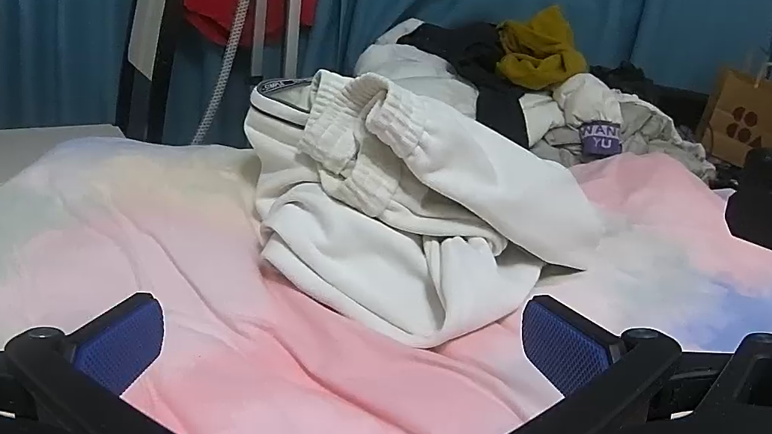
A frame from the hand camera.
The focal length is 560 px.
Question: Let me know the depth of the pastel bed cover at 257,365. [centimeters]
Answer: 35.0 cm

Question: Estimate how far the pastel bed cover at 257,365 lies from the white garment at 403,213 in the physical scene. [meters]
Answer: 0.183 m

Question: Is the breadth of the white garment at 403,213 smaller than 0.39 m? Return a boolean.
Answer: true

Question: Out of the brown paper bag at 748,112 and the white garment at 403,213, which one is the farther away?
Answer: the brown paper bag

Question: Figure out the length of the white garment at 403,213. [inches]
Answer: 12.6 in

